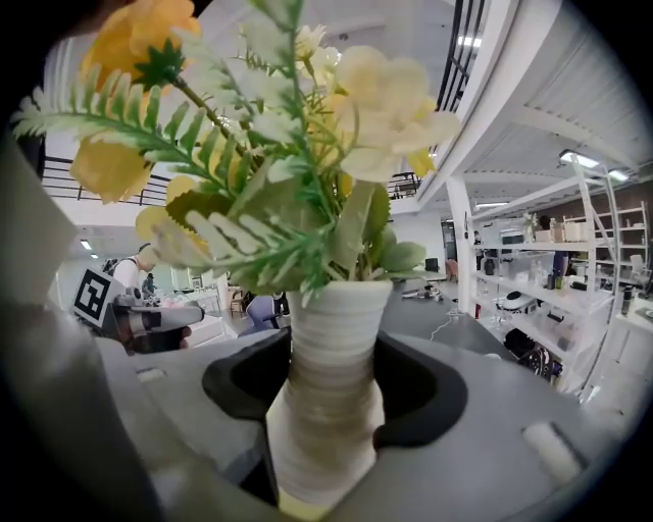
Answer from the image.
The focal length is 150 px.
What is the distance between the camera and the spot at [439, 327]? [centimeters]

Estimated at 192.1 cm.

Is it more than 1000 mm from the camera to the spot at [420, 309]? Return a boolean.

true

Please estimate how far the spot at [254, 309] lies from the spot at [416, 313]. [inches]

About 108.5 in.

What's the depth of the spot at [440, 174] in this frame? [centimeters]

It's about 236.9 cm away.

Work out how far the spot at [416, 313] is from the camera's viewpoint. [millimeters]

That's 2595 mm.

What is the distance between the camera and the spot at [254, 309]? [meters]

The spot at [254, 309] sits about 1.814 m away.

